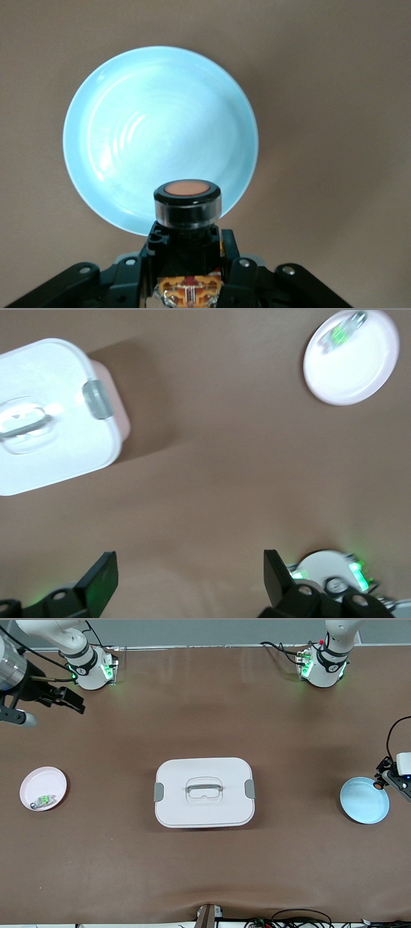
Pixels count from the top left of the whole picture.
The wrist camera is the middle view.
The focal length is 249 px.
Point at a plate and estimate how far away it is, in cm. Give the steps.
Pixel: (360, 368)
Edge pixels: (304, 357), (397, 357)
Apparent size = 397 - 304 = 93 px
Physical size ≈ 18.9 cm
Depth = focal length * physical size / apparent size = 249 * 18.9 / 93 = 50.6 cm
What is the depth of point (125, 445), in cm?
62.1
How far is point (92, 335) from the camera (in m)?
0.541
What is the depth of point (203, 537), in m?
0.697
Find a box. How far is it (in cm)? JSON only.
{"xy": [52, 419], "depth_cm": 45.0}
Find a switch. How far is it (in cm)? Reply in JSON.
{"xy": [344, 328], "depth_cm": 48.6}
